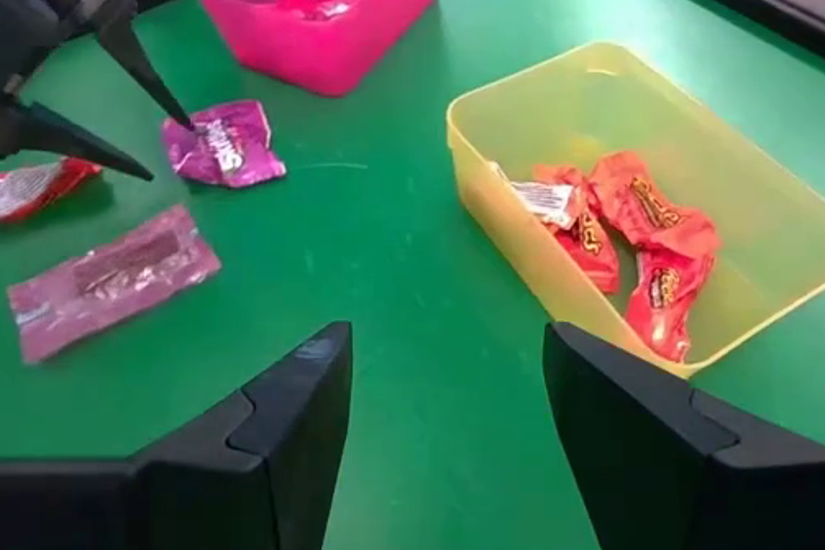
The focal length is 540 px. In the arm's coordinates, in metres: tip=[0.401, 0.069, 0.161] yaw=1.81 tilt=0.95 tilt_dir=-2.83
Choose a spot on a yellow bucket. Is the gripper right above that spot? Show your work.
Yellow bucket: at (660, 181)
Spot straight below the gripper: (468, 499)
Offset right in the picture ≈ 0.128 m
Offset up in the picture ≈ 0.180 m
Picture right, in the arm's axes = (cos(yaw), sin(yaw)) = (cos(1.81), sin(1.81)) = (-0.237, 0.972)
Picture up, in the arm's axes = (-sin(yaw), cos(yaw)) = (-0.972, -0.237)
Move = offset right × picture right + offset up × picture up = 0.128 × (-0.237, 0.972) + 0.180 × (-0.972, -0.237) = (-0.205, 0.082) m
Target = tip + move = (0.401, 0.069) + (-0.205, 0.082) = (0.196, 0.151) m
Distance to move = √((-0.205)² + 0.082²) = 0.221 m
Lined up (within 0.02 m)? 0.221 ≥ 0.02, so no
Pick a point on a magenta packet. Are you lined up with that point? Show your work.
Magenta packet: at (223, 142)
Spot straight below the gripper: (468, 499)
Offset right in the picture ≈ -0.152 m
Offset up in the picture ≈ 0.221 m
Picture right, in the arm's axes = (cos(yaw), sin(yaw)) = (cos(1.81), sin(1.81)) = (-0.237, 0.972)
Picture up, in the arm's axes = (-sin(yaw), cos(yaw)) = (-0.972, -0.237)
Move = offset right × picture right + offset up × picture up = -0.152 × (-0.237, 0.972) + 0.221 × (-0.972, -0.237) = (-0.179, -0.200) m
Target = tip + move = (0.401, 0.069) + (-0.179, -0.200) = (0.222, -0.131) m
Distance to move = √((-0.179)² + (-0.200)²) = 0.268 m
Lined up (within 0.02 m)? 0.268 ≥ 0.02, so no
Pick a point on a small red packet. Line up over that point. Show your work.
Small red packet: at (28, 189)
Spot straight below the gripper: (468, 499)
Offset right in the picture ≈ -0.271 m
Offset up in the picture ≈ 0.180 m
Picture right, in the arm's axes = (cos(yaw), sin(yaw)) = (cos(1.81), sin(1.81)) = (-0.237, 0.972)
Picture up, in the arm's axes = (-sin(yaw), cos(yaw)) = (-0.972, -0.237)
Move = offset right × picture right + offset up × picture up = -0.271 × (-0.237, 0.972) + 0.180 × (-0.972, -0.237) = (-0.111, -0.306) m
Target = tip + move = (0.401, 0.069) + (-0.111, -0.306) = (0.290, -0.237) m
Distance to move = √((-0.111)² + (-0.306)²) = 0.326 m
Lined up already (within 0.02 m)? 0.326 ≥ 0.02, so no
